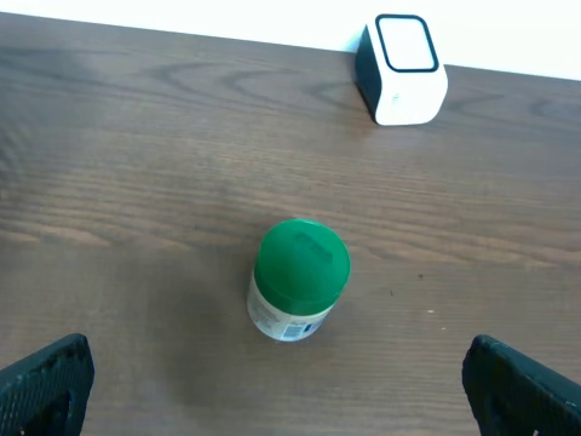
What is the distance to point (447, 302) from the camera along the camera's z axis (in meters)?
0.372

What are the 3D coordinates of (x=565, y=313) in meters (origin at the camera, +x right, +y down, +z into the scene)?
(0.266, 0.092, 0.387)

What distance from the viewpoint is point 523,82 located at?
62.0cm

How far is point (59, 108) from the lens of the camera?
428 millimetres

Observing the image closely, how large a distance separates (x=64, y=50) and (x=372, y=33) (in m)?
0.385

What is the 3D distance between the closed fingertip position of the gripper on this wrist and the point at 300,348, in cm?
23.9

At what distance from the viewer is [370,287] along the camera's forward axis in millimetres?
366

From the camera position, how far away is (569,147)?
0.544 meters

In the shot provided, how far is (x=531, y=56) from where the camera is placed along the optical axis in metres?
0.616

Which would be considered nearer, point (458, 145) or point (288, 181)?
point (288, 181)

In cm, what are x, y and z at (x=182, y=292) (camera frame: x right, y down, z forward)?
(-9.3, 6.3, 33.2)

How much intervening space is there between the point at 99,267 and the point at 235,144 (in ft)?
0.640

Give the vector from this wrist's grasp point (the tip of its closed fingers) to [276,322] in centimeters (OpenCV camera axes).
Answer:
(-0.6, 4.3, 19.4)

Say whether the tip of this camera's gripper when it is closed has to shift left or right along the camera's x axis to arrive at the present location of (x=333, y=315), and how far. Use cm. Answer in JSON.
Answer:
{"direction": "right", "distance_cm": 4.1}

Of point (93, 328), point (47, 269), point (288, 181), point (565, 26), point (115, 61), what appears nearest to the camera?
point (93, 328)

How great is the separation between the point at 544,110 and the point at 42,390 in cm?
68.7

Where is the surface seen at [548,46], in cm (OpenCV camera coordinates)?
(39.0, -25.9, 60.4)

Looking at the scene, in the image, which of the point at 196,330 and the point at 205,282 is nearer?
the point at 196,330

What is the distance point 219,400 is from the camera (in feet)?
0.947

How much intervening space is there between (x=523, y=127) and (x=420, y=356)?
15.25 inches

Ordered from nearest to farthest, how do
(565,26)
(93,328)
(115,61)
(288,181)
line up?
(93,328)
(288,181)
(115,61)
(565,26)

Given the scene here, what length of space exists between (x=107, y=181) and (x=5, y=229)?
0.317 ft

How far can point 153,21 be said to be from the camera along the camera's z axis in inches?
21.17

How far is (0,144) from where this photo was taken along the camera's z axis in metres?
0.385

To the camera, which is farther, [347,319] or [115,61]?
[115,61]

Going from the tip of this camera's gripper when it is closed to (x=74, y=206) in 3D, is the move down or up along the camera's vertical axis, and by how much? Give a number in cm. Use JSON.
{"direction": "up", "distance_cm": 4.5}

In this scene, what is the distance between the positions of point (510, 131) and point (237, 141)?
1.221 ft
